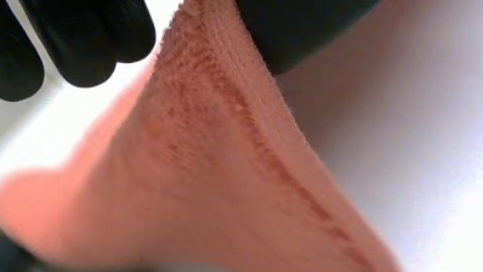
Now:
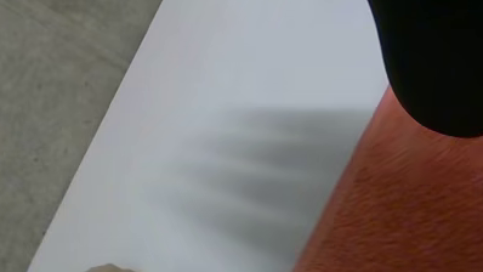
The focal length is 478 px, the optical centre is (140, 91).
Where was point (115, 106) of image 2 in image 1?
[39, 109]
